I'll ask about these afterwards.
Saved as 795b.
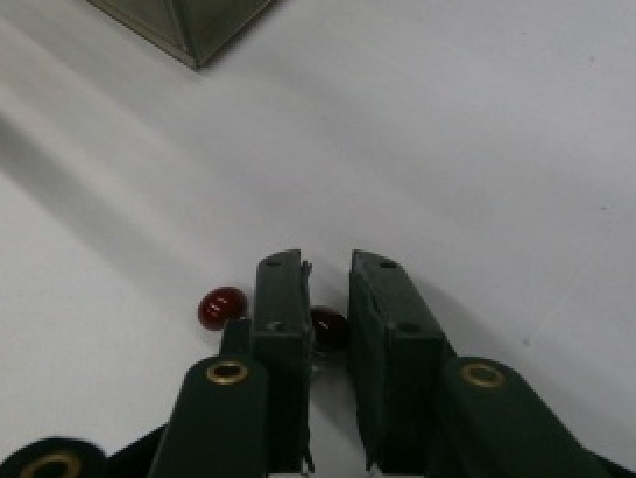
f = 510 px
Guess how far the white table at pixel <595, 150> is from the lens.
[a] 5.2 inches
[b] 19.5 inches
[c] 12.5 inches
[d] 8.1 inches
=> a
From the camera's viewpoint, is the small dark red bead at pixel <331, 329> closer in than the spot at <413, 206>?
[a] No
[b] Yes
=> b
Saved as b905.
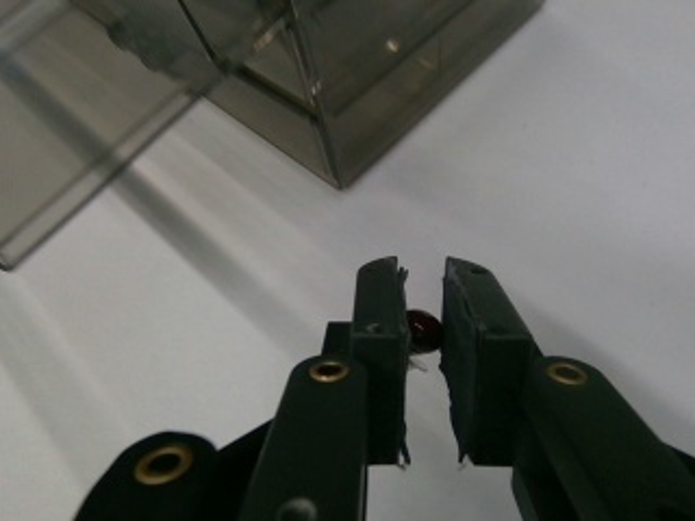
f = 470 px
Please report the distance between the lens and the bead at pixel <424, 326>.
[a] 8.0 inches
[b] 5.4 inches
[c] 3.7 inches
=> c
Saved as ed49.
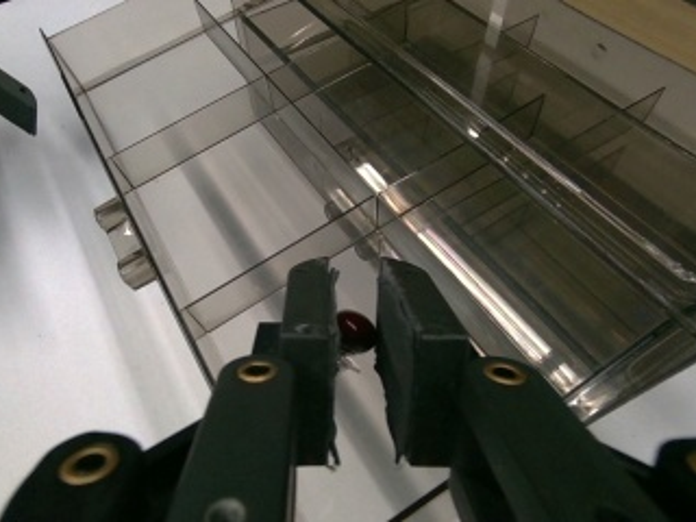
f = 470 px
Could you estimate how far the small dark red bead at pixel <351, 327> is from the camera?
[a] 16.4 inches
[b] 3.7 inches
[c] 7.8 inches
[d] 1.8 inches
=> b
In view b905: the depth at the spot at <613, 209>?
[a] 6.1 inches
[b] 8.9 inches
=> a
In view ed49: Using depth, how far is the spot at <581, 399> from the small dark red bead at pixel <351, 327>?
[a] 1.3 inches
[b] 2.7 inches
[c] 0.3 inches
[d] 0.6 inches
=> b
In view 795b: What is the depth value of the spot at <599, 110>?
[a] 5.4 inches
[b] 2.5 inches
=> a
